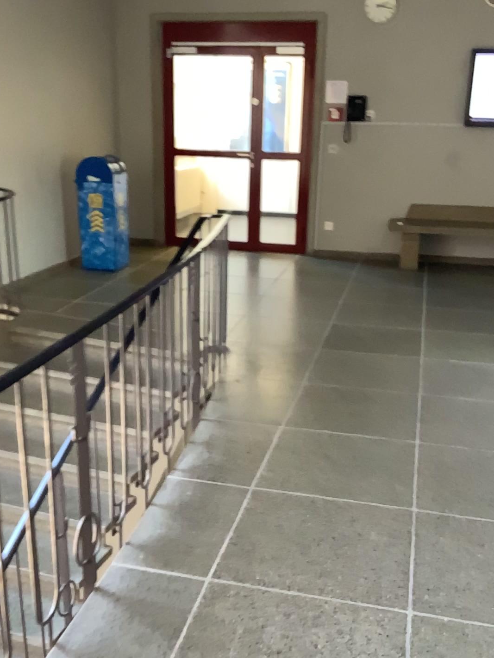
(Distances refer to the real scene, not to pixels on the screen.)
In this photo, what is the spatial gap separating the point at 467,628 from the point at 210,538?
98 cm

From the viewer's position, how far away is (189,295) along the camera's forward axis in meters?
4.03

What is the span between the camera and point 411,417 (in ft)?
13.0

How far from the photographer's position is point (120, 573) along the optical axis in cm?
260

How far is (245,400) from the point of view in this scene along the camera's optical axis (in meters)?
4.20

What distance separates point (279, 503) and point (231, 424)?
839mm

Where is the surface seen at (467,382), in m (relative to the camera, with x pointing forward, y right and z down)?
(4.51, 1.33, 0.33)

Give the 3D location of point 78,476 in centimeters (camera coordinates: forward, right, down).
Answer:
(266, -61, 53)

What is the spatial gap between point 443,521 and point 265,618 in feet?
3.10

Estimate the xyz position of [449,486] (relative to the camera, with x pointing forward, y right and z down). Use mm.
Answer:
(3244, 888, 690)

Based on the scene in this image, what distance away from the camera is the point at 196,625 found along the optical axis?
92.1 inches

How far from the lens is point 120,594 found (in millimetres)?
2483

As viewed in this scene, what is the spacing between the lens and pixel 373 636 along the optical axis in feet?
7.56

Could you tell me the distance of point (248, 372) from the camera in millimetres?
4655

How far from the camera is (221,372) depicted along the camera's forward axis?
4.66 metres
